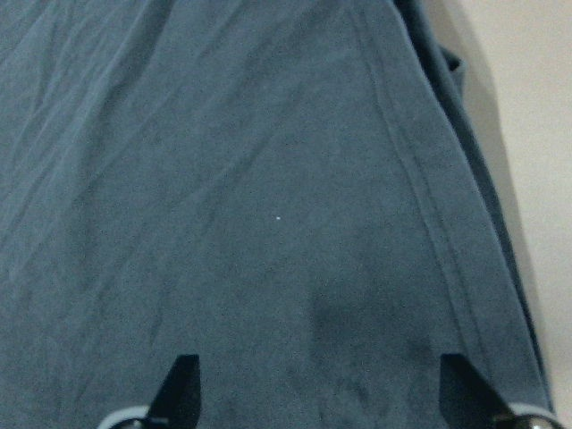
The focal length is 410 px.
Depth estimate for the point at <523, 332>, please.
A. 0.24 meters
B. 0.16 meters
B
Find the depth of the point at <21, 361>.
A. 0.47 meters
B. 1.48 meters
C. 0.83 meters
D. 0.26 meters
D
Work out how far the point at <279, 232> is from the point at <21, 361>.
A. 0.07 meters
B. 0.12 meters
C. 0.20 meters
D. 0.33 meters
C
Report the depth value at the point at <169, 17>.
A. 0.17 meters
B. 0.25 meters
B
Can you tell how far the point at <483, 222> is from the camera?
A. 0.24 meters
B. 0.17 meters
B
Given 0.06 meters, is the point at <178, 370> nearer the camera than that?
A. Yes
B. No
B
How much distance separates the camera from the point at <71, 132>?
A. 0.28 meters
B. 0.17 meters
A
